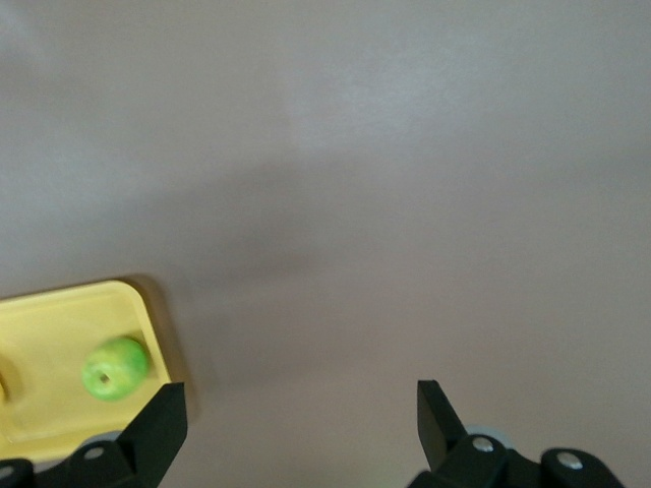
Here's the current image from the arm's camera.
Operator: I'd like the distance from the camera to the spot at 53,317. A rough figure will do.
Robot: about 0.57 meters
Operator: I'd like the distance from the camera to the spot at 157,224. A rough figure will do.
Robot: about 0.54 meters
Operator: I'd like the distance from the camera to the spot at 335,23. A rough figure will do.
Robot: about 0.47 meters
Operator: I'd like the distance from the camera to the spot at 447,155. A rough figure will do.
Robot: about 0.51 meters
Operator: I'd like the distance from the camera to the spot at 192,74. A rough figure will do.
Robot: about 0.49 meters
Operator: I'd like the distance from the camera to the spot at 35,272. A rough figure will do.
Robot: about 0.56 meters
